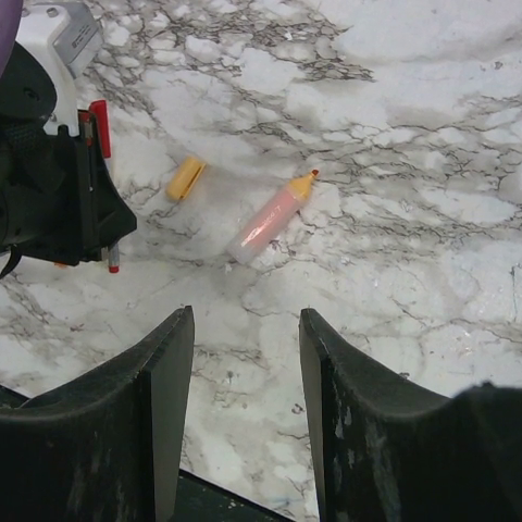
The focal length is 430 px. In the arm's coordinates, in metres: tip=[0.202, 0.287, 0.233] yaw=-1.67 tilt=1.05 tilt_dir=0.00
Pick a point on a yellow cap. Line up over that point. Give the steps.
Yellow cap: at (191, 168)
Spot straight below the gripper: (301, 330)
Gap right in the image ≈ -0.089 m
Gap up in the image ≈ 0.142 m
Image right, in the arm's axes = (cos(yaw), sin(yaw)) = (cos(-1.67), sin(-1.67)) = (-0.099, -0.995)
Image up, in the arm's axes = (-sin(yaw), cos(yaw)) = (0.995, -0.099)
Move = gap right × image right + gap up × image up = -0.089 × (-0.099, -0.995) + 0.142 × (0.995, -0.099) = (0.150, 0.074) m
Goal = tip + move = (0.202, 0.287) + (0.150, 0.074) = (0.352, 0.361) m
Length of the move = √(0.150² + 0.074²) = 0.167 m
Lined up to begin with (within 0.02 m)? 0.167 ≥ 0.02, so no
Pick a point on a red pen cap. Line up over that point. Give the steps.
Red pen cap: at (98, 108)
Spot straight below the gripper: (301, 330)
Gap right in the image ≈ -0.119 m
Gap up in the image ≈ 0.146 m
Image right, in the arm's axes = (cos(yaw), sin(yaw)) = (cos(-1.67), sin(-1.67)) = (-0.099, -0.995)
Image up, in the arm's axes = (-sin(yaw), cos(yaw)) = (0.995, -0.099)
Move = gap right × image right + gap up × image up = -0.119 × (-0.099, -0.995) + 0.146 × (0.995, -0.099) = (0.157, 0.104) m
Goal = tip + move = (0.202, 0.287) + (0.157, 0.104) = (0.359, 0.391) m
Length of the move = √(0.157² + 0.104²) = 0.188 m
Lined up to begin with (within 0.02 m)? 0.188 ≥ 0.02, so no
